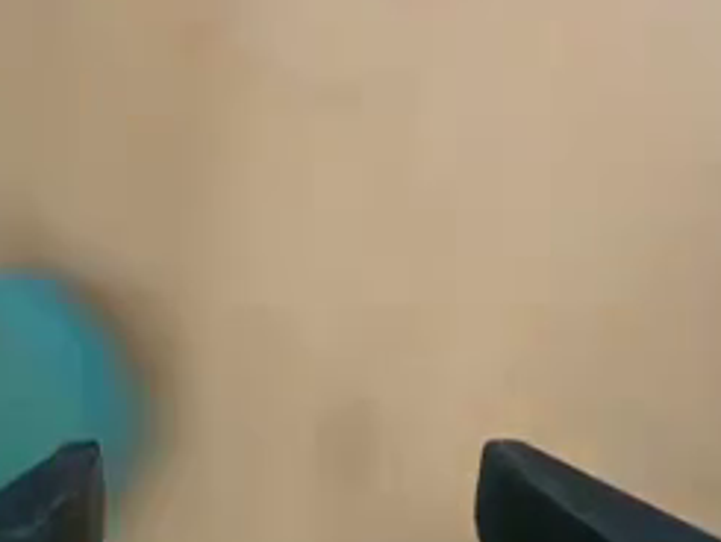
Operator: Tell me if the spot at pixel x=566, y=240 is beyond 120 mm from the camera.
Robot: yes
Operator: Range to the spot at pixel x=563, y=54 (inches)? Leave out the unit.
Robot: 8.5
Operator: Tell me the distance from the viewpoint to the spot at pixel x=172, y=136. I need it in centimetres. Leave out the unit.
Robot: 24.6
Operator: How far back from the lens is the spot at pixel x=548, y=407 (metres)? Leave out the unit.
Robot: 0.217
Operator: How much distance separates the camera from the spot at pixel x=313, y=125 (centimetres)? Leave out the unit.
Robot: 23.4
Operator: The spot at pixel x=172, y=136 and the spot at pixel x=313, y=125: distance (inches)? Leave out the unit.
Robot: 1.5
